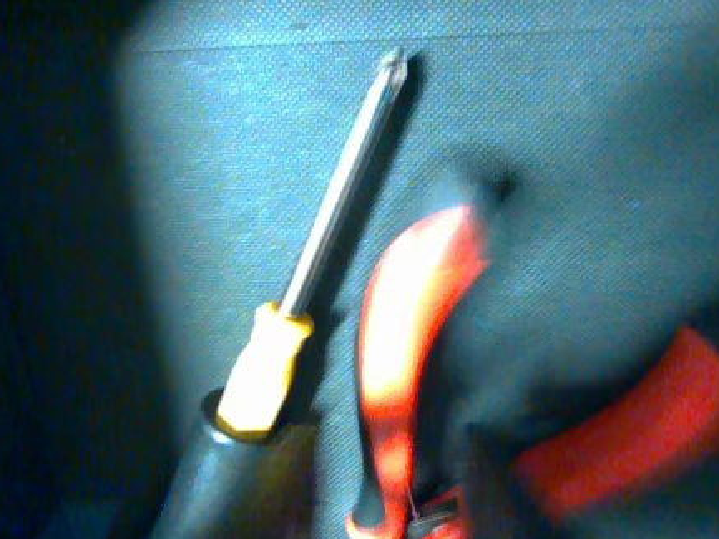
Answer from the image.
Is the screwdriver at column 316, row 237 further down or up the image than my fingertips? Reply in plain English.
The screwdriver at column 316, row 237 is further up in the image.
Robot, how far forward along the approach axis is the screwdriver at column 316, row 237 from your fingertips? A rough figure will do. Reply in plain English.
Along the gripper's pointing direction, the screwdriver at column 316, row 237 lies ahead of the fingertips by 23 millimeters.
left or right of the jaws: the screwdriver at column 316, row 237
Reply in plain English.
Aligning the TCP with the screwdriver at column 316, row 237 requires a shift to the left.
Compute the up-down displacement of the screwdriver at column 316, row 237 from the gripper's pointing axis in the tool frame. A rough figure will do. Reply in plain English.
For the arm to point straight at the screwdriver at column 316, row 237, its up/down shift in the gripper's own frame is 34 millimeters up.
